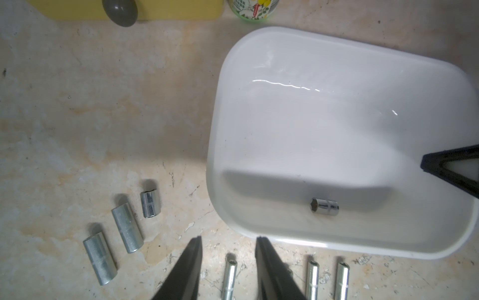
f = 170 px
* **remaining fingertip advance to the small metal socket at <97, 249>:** 5.0 centimetres
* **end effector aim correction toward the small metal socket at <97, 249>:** Left by 14.2 centimetres, down by 7.7 centimetres
